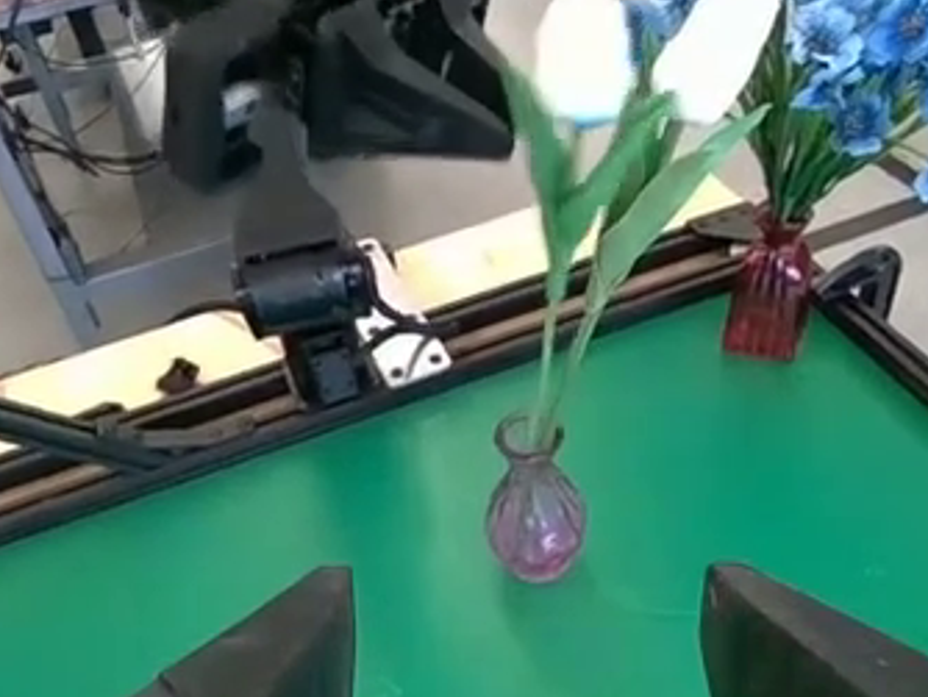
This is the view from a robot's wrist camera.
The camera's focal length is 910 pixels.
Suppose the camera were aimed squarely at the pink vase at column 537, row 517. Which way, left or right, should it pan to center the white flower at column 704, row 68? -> right
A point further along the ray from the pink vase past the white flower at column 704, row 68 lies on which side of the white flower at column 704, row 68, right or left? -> right
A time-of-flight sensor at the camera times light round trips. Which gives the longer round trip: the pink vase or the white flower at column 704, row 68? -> the pink vase
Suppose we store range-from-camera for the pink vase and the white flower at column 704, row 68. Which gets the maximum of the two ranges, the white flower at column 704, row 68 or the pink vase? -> the pink vase
